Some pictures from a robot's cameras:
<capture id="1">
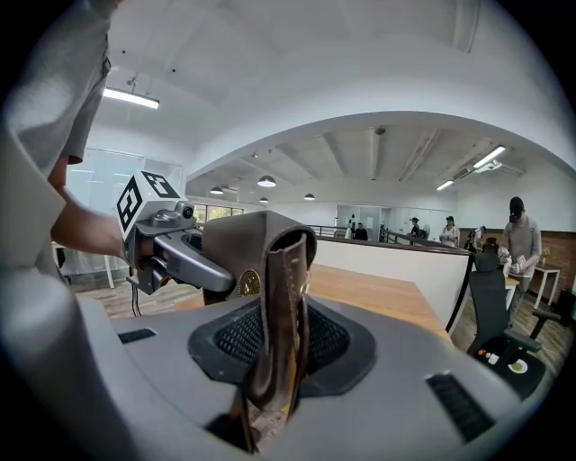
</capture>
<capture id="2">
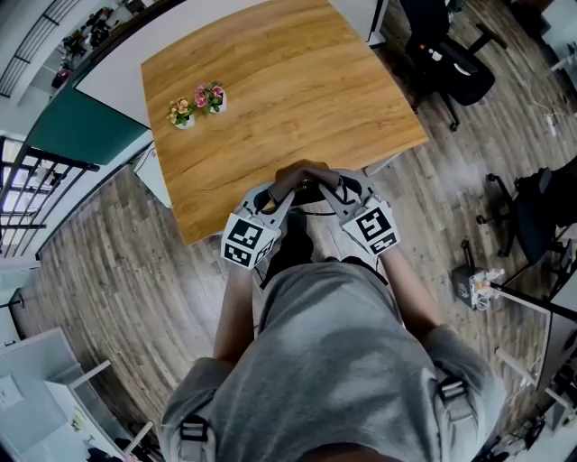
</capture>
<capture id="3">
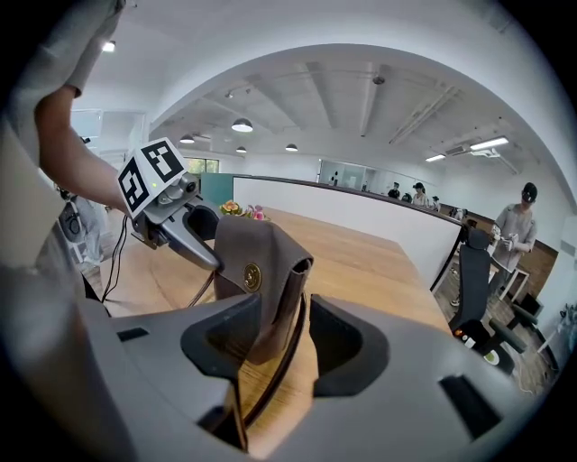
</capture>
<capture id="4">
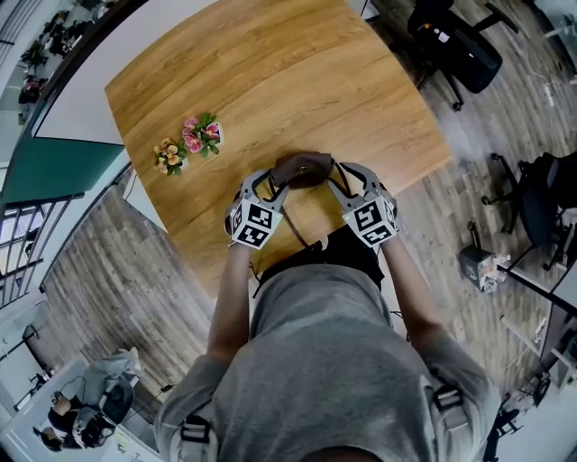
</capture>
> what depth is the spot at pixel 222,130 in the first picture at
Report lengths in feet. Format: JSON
{"answer_ft": 7.0}
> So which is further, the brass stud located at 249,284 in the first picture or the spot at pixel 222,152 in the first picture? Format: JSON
{"answer": "spot at pixel 222,152 in the first picture"}
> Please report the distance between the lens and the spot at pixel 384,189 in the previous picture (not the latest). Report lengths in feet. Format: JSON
{"answer_ft": 18.4}
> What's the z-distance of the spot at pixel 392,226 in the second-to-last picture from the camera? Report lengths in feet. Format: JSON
{"answer_ft": 2.5}
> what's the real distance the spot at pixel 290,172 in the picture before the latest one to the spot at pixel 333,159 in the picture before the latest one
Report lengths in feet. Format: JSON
{"answer_ft": 7.3}
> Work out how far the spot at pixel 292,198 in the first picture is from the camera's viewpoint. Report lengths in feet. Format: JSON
{"answer_ft": 24.6}
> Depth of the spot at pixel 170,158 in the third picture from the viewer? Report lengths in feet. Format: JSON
{"answer_ft": 0.4}
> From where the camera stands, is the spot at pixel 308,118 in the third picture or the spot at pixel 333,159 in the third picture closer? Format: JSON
{"answer": "spot at pixel 308,118 in the third picture"}
